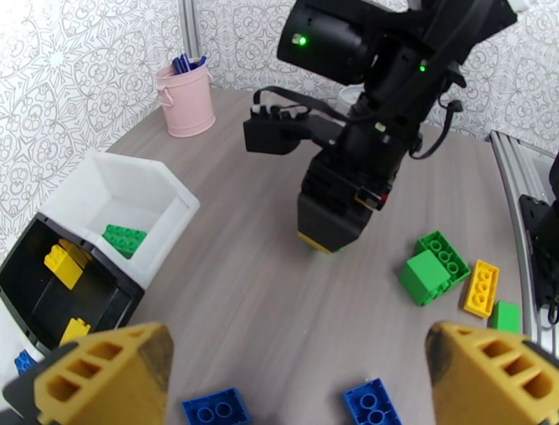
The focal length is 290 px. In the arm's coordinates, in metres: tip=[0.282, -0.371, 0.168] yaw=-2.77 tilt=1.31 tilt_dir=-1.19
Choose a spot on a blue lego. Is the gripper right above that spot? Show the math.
Blue lego: pixel (369, 405)
Going straight down, the gripper lands at: (300, 403)
Error right in the picture: about 0.053 m
Error up in the picture: about -0.009 m
Picture right, in the arm's axes = (cos(yaw), sin(yaw)) = (cos(-2.77), sin(-2.77)) = (-0.932, -0.363)
Picture up, in the arm's axes = (-sin(yaw), cos(yaw)) = (0.363, -0.932)
Move = error right * picture right + error up * picture up = 0.053 * (-0.932, -0.363) + (-0.009) * (0.363, -0.932) = (-0.053, -0.011) m
New position = tip + move = (0.282, -0.371) + (-0.053, -0.011) = (0.229, -0.382) m
Length of the move = sqrt((-0.053)^2 + (-0.011)^2) = 0.054 m
Lined up (within 0.02 m)? 0.054 >= 0.02, so no
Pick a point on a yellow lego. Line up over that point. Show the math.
Yellow lego: pixel (482, 291)
Going straight down, the gripper lands at: (300, 403)
Error right in the picture: about 0.193 m
Error up in the picture: about 0.084 m
Picture right, in the arm's axes = (cos(yaw), sin(yaw)) = (cos(-2.77), sin(-2.77)) = (-0.932, -0.363)
Picture up, in the arm's axes = (-sin(yaw), cos(yaw)) = (0.363, -0.932)
Move = error right * picture right + error up * picture up = 0.193 * (-0.932, -0.363) + 0.084 * (0.363, -0.932) = (-0.149, -0.148) m
New position = tip + move = (0.282, -0.371) + (-0.149, -0.148) = (0.133, -0.519) m
Length of the move = sqrt((-0.149)^2 + (-0.148)^2) = 0.210 m
Lined up before the move (within 0.02 m)? 0.210 >= 0.02, so no
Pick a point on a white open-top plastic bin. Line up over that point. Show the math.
White open-top plastic bin: pixel (123, 191)
Going straight down, the gripper lands at: (300, 403)
Error right in the picture: about -0.236 m
Error up in the picture: about 0.232 m
Picture right, in the arm's axes = (cos(yaw), sin(yaw)) = (cos(-2.77), sin(-2.77)) = (-0.932, -0.363)
Picture up, in the arm's axes = (-sin(yaw), cos(yaw)) = (0.363, -0.932)
Move = error right * picture right + error up * picture up = -0.236 * (-0.932, -0.363) + 0.232 * (0.363, -0.932) = (0.304, -0.131) m
New position = tip + move = (0.282, -0.371) + (0.304, -0.131) = (0.586, -0.502) m
Length of the move = sqrt(0.304^2 + (-0.131)^2) = 0.331 m
Lined up before the move (within 0.02 m)? 0.331 >= 0.02, so no
